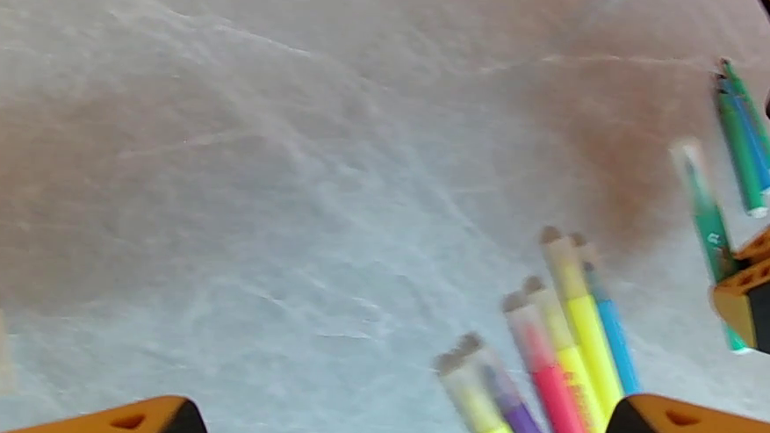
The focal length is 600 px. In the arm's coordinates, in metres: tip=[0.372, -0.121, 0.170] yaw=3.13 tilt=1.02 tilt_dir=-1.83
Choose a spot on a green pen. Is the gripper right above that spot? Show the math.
Green pen: pixel (704, 208)
Spot straight below the gripper: (221, 412)
Offset right in the image ≈ 0.212 m
Offset up in the image ≈ 0.086 m
Image right, in the arm's axes = (cos(yaw), sin(yaw)) = (cos(3.13), sin(3.13)) = (-1.000, 0.012)
Image up, in the arm's axes = (-sin(yaw), cos(yaw)) = (-0.012, -1.000)
Move = offset right * image right + offset up * image up = 0.212 * (-1.000, 0.012) + 0.086 * (-0.012, -1.000) = (-0.213, -0.083) m
New position = tip + move = (0.372, -0.121) + (-0.213, -0.083) = (0.159, -0.204) m
Distance to move = sqrt((-0.213)^2 + (-0.083)^2) = 0.229 m
Lined up (within 0.02 m)? 0.229 >= 0.02, so no
